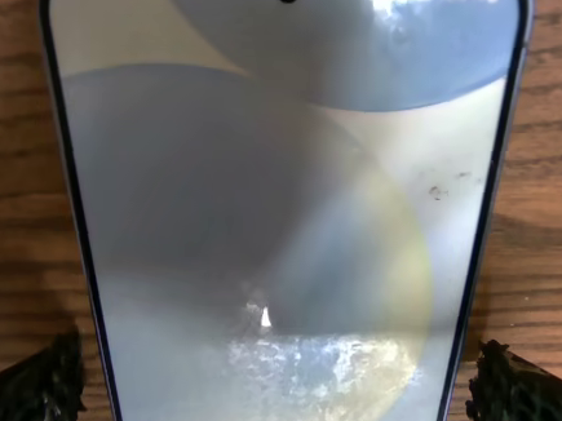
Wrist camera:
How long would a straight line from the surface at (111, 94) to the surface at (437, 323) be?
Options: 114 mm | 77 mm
77 mm
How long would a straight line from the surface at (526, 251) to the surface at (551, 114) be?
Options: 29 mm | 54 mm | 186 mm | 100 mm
29 mm
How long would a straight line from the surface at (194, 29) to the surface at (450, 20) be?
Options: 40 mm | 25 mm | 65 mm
40 mm
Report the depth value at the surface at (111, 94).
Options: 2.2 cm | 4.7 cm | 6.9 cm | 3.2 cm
6.9 cm
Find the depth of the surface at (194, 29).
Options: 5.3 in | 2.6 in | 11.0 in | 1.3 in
2.6 in
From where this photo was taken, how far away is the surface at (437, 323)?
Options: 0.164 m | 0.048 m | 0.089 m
0.089 m
